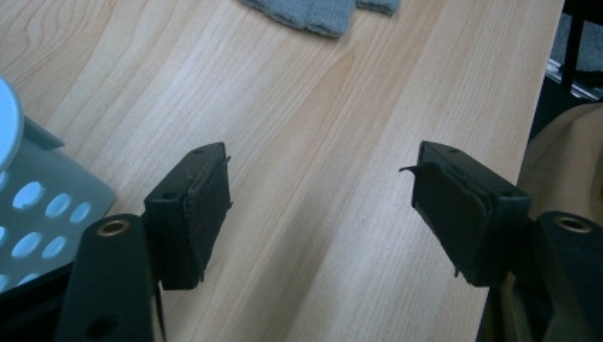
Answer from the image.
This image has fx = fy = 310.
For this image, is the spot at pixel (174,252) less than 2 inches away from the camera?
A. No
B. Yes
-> A.
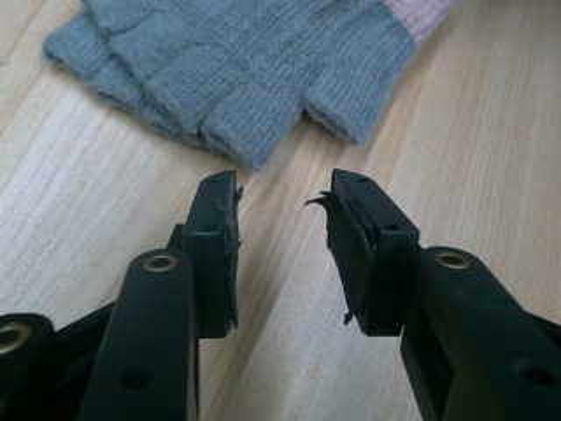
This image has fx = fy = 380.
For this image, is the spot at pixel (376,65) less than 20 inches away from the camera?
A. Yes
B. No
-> A.
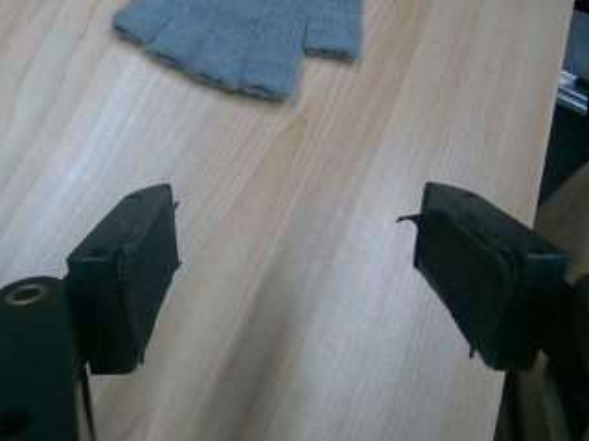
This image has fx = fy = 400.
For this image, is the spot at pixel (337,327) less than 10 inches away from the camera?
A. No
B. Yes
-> B.
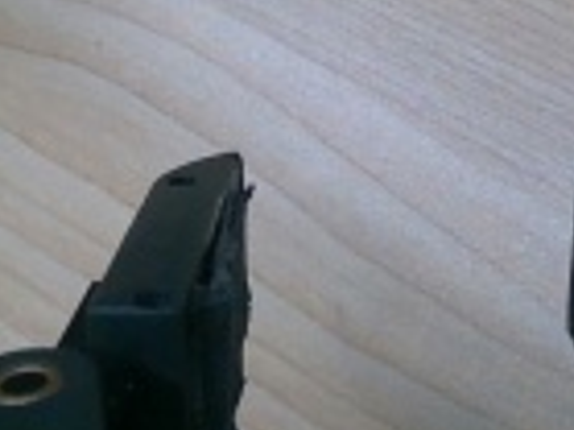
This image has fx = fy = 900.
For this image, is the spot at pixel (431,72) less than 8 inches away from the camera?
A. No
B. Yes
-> B.
